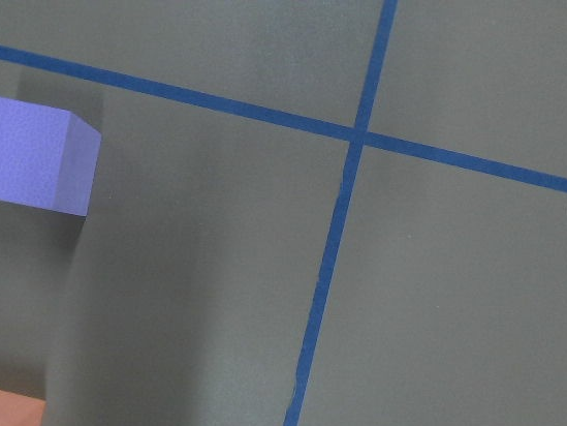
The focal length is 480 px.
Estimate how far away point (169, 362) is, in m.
0.348
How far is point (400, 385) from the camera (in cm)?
35.1
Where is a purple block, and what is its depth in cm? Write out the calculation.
Location: (28, 154)
Opposite edges: (19, 202), (39, 104)
Apparent size = √((39 - 19)² + (202 - 104)²) = 100 px
Actual size ≈ 6.0 cm
Depth = focal length × actual size / apparent size = 480 × 6.0 / 100 = 28.8 cm
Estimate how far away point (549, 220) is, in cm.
35.2
